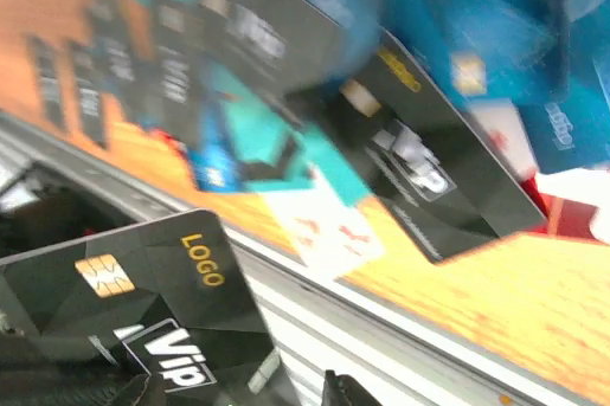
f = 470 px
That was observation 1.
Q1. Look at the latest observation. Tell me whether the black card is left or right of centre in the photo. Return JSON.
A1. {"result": "left"}

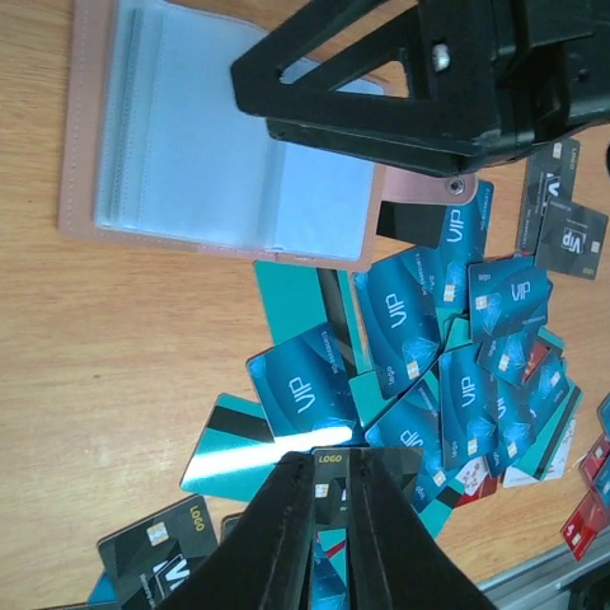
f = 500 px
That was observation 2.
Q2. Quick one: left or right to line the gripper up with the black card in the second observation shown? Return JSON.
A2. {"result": "left"}

